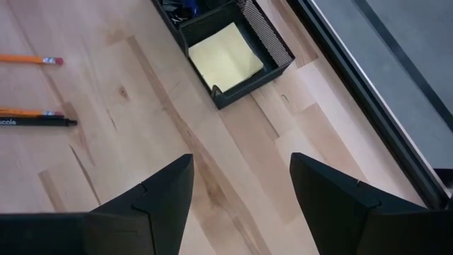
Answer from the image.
- wrist-cam vertical offset from the gripper's centerline to the black organizer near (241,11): Up: 9.3 centimeters
- the black organizer z-depth: 31.9 centimeters
- TCP to the black pen along tool axis: 16.4 centimeters
